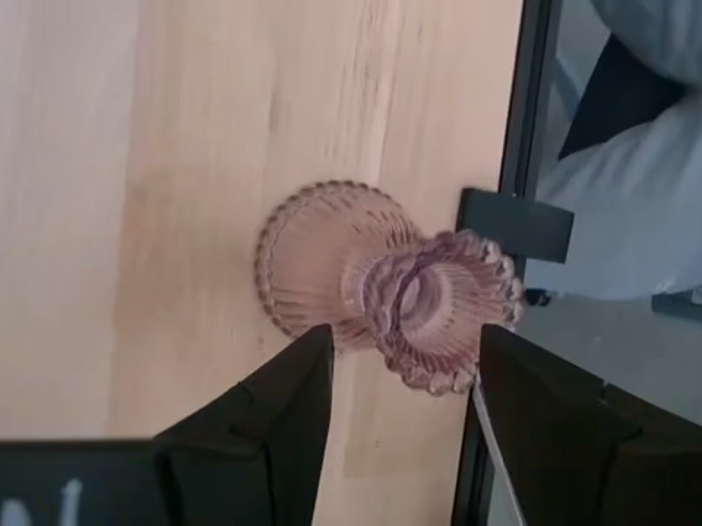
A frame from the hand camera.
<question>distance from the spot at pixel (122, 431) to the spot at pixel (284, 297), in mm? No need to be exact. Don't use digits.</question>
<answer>Seventy-nine millimetres</answer>
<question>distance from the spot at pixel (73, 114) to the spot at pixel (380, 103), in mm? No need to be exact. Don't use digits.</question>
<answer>One hundred fifteen millimetres</answer>
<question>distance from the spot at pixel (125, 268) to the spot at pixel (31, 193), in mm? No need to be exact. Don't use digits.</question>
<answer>Thirty-eight millimetres</answer>
